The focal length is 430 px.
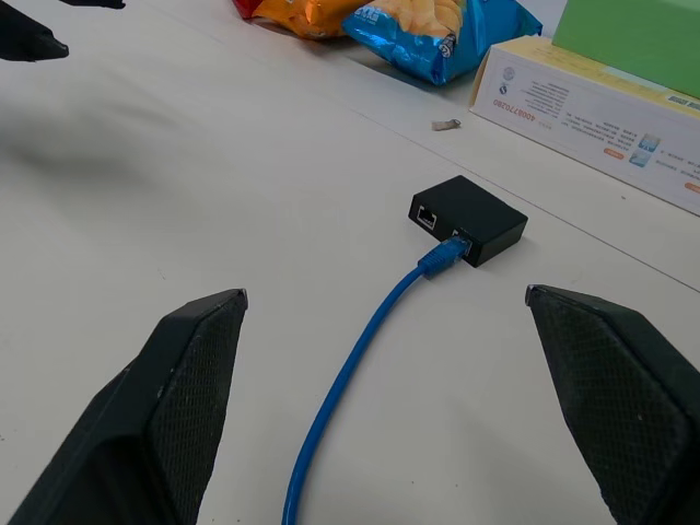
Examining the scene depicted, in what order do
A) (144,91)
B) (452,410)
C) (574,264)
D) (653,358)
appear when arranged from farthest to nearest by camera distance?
(144,91) > (574,264) > (452,410) > (653,358)

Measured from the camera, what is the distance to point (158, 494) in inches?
2.41

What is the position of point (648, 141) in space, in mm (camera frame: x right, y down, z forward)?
(212, -84, 297)

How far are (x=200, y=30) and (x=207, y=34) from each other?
0.01m

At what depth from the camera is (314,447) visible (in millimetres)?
156

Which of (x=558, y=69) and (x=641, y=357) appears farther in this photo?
(x=558, y=69)

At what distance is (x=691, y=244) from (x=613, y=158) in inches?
3.22

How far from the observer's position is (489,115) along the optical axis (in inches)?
14.39

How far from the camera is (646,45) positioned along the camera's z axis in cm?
30.5

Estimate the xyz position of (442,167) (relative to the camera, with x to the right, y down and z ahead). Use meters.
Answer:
(0.075, -0.073, 0.332)

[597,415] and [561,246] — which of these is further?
[561,246]

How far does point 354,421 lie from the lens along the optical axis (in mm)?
168

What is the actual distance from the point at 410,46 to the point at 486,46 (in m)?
0.08

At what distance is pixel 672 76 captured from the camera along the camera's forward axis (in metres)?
0.30

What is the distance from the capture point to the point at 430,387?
18.0 centimetres

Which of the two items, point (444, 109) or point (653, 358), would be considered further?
point (444, 109)

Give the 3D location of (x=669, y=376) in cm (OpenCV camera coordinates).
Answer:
(4.8, 1.7, 6.2)

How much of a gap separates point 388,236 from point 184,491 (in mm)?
202

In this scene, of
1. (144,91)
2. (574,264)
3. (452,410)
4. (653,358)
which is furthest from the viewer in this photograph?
(144,91)

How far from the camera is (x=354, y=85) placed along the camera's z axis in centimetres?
42.6

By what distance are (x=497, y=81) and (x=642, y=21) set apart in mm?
102

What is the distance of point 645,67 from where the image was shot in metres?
0.31

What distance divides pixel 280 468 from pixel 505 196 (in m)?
0.24
